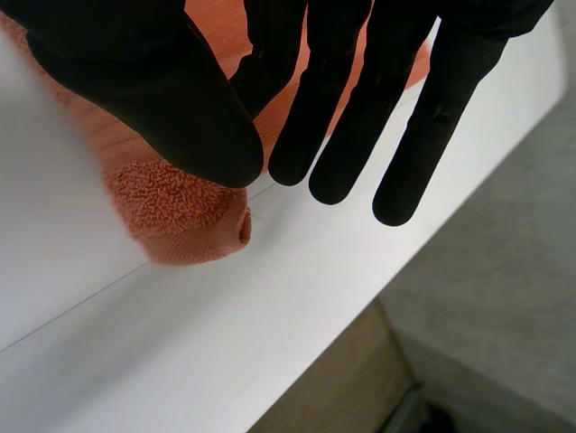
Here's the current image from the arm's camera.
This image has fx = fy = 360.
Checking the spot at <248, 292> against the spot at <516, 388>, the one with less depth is the spot at <248, 292>.
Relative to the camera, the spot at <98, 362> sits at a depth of 179 millimetres.
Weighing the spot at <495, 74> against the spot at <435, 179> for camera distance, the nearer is the spot at <435, 179>.
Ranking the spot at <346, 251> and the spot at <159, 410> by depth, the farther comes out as the spot at <346, 251>.
